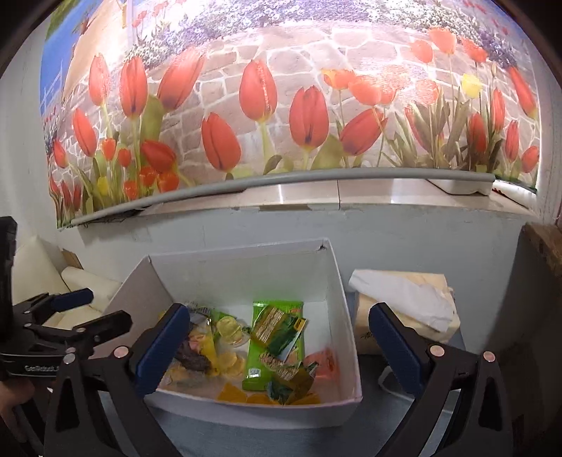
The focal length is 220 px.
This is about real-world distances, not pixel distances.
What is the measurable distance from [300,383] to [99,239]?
0.77 meters

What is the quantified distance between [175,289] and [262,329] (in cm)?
17.8

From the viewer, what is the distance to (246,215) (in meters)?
0.40

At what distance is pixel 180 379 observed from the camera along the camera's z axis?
8.96 inches

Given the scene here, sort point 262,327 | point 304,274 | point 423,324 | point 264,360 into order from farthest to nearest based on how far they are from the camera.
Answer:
point 304,274
point 262,327
point 264,360
point 423,324

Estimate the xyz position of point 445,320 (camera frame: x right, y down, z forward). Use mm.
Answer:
(177, 81, 165)

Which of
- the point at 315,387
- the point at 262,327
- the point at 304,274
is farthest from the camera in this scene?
the point at 304,274

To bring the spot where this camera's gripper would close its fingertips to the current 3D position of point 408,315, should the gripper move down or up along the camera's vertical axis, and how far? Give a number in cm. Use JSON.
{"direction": "down", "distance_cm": 3.6}

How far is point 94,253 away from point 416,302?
97.1 centimetres

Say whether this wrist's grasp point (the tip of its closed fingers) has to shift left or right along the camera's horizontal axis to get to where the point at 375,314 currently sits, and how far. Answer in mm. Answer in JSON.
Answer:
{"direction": "right", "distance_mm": 50}

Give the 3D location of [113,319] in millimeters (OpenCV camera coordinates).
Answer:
(-123, 57, 121)

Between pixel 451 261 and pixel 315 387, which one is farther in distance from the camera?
pixel 451 261

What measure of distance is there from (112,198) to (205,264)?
0.33 m

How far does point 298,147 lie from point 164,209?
33.6 cm

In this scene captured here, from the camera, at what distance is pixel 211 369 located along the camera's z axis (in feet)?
0.80

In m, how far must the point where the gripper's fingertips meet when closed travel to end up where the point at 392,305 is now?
0.13

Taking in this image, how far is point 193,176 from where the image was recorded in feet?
1.15

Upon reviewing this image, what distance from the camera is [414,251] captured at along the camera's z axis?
0.35 metres

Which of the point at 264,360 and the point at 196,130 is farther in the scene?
the point at 196,130

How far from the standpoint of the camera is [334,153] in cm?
30.4

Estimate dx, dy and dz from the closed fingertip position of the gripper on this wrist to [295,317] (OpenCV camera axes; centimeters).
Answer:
(2.6, 7.0, 16.5)

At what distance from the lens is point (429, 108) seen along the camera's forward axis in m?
0.23

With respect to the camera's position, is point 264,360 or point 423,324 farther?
point 264,360

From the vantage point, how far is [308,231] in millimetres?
381

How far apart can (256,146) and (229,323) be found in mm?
276

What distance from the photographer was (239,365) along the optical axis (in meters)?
0.25

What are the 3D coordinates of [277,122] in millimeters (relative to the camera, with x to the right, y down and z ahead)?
(1, -179, 286)
